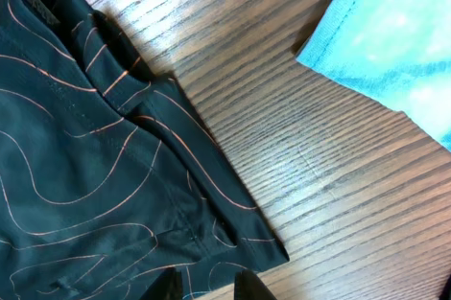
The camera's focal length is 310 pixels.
(1) I want to know how far the black garment at (74, 191) is from the camera. Give it in inches.
Solution: 7.0
(2) What's the forward offset of the light-blue garment at (422, 53) from the fingertips along the tool axis (inches)?
Solution: 3.0
(3) To get the tool pointing straight at the light-blue garment at (422, 53), which way do I go and by how much (inches)? Positive means right and down.
Solution: (3.8, -2.4)
(4) Would a move to the left bring the gripper in line with the black garment at (74, 191)? True or false?
Solution: True.
